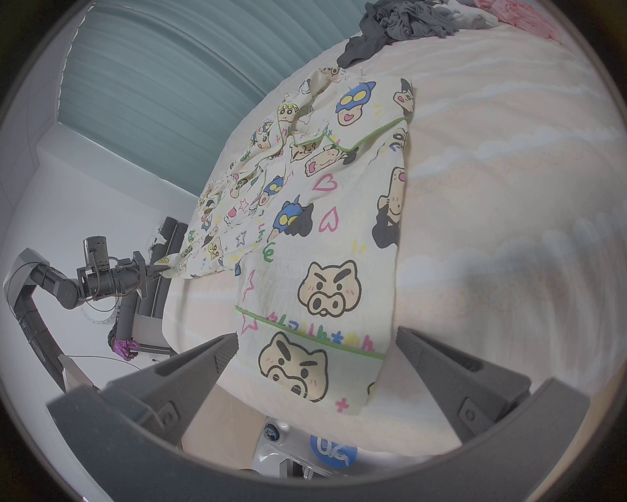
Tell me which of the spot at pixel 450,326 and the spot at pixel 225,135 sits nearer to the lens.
the spot at pixel 450,326
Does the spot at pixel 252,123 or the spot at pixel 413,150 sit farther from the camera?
the spot at pixel 252,123
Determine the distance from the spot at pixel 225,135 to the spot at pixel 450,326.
2.033 meters
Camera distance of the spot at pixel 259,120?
0.581 meters
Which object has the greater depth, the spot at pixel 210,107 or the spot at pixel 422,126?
the spot at pixel 210,107
